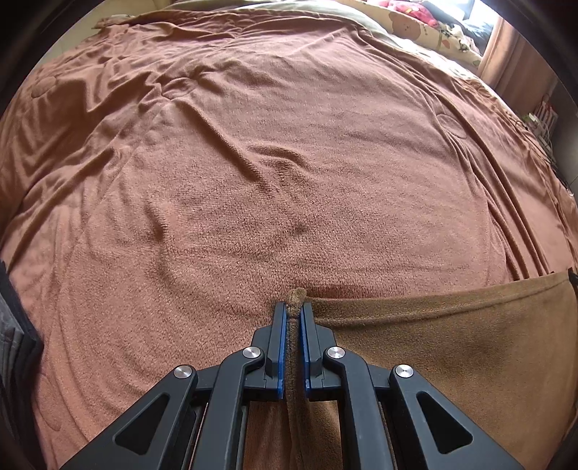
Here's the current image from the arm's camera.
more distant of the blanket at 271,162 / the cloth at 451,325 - the blanket
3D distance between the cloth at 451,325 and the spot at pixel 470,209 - 4.9in
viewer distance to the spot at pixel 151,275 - 4.7in
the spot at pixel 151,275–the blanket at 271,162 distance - 4.7in
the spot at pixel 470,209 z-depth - 6.4in
